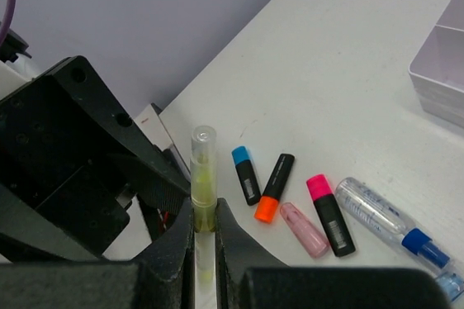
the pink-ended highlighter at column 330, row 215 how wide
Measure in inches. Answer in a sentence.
To grasp the pink-ended highlighter at column 330, row 215, the gripper must open about 1.0 inches.
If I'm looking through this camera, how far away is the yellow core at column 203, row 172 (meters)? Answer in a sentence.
The range from the camera to the yellow core at column 203, row 172 is 0.107 meters.
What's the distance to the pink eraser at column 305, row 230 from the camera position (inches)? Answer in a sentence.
Seen from the camera, the pink eraser at column 305, row 230 lies at a depth of 15.7 inches.
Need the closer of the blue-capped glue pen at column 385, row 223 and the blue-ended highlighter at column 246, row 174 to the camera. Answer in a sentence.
Comparing the blue-capped glue pen at column 385, row 223 and the blue-ended highlighter at column 246, row 174, the smaller distance from the camera belongs to the blue-capped glue pen.
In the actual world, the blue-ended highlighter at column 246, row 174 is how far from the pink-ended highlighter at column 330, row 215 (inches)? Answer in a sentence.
Measured in 3D, the distance from the blue-ended highlighter at column 246, row 174 to the pink-ended highlighter at column 330, row 215 is 5.9 inches.
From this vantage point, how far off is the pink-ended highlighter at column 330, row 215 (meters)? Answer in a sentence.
The distance between the lens and the pink-ended highlighter at column 330, row 215 is 0.385 meters.
